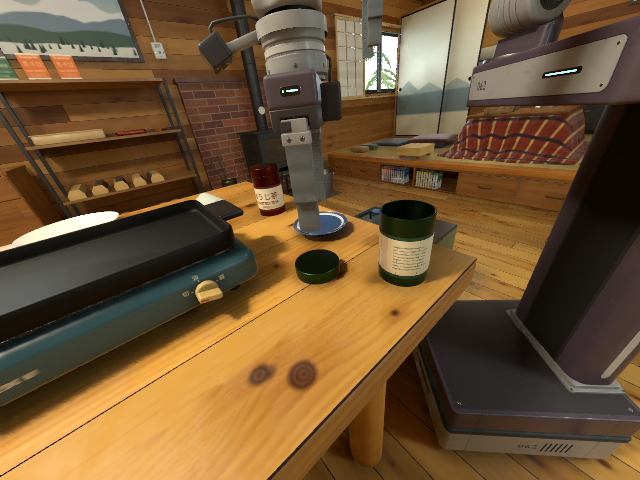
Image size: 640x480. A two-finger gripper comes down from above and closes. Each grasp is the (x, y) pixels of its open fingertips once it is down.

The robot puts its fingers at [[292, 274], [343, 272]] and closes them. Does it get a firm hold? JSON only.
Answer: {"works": true}

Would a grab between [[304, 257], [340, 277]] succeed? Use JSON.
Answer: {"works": true}

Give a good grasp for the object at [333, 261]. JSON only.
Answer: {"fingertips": [[291, 272], [344, 265]]}

